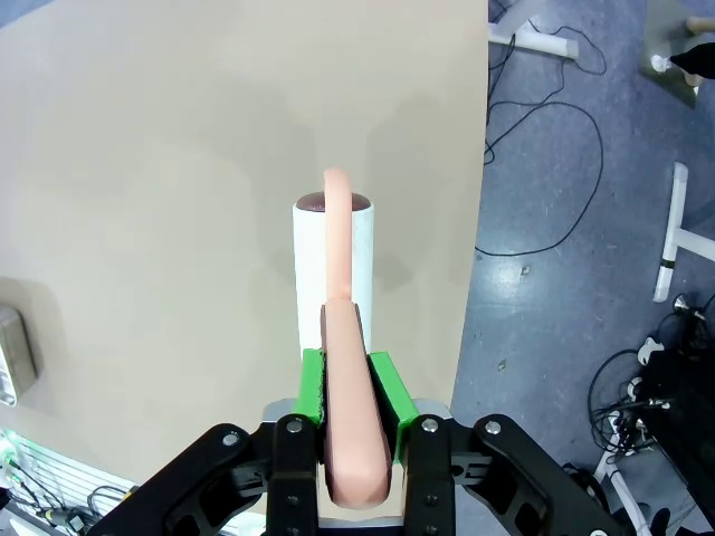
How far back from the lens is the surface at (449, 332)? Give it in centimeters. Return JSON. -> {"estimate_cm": 35.8}
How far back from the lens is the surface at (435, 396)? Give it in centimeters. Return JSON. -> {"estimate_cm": 37.6}
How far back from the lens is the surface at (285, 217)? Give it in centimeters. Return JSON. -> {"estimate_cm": 33.6}
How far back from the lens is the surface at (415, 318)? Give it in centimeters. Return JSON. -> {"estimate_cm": 35.5}
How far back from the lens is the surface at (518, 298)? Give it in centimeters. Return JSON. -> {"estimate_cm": 129.3}
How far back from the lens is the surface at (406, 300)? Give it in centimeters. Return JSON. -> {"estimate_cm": 35.1}
